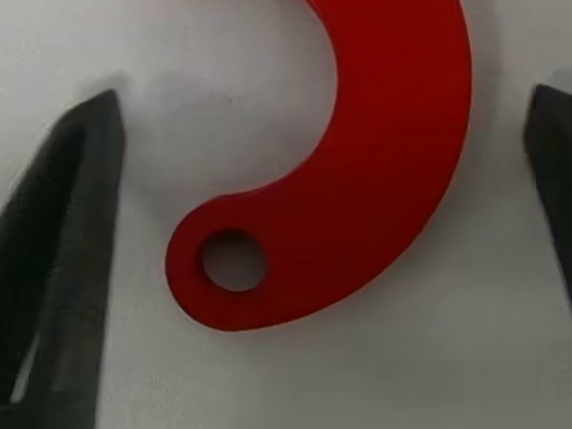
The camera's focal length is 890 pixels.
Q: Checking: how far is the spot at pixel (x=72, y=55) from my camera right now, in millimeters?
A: approximately 130 mm
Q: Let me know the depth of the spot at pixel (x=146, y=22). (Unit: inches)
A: approximately 5.1 in
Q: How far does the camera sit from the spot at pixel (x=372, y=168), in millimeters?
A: approximately 122 mm
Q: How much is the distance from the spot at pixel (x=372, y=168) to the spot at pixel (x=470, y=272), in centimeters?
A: approximately 2.2 cm
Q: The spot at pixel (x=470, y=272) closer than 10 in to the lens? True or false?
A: true
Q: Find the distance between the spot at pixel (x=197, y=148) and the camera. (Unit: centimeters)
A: approximately 13.0 cm
